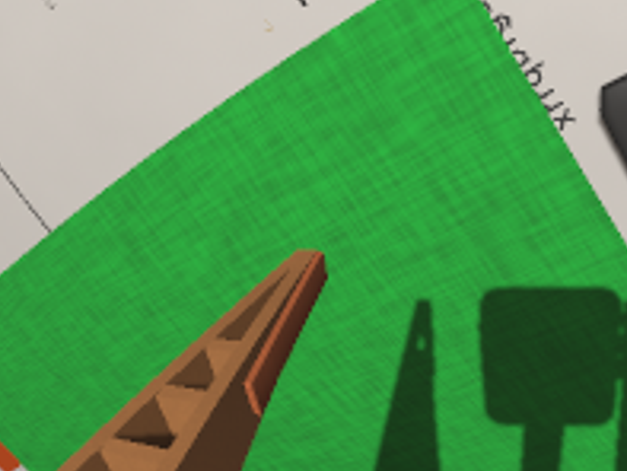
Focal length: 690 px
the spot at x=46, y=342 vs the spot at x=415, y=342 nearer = spot at x=415, y=342
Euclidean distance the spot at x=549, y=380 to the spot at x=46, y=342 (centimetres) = 24.0
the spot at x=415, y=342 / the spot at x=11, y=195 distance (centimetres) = 18.4
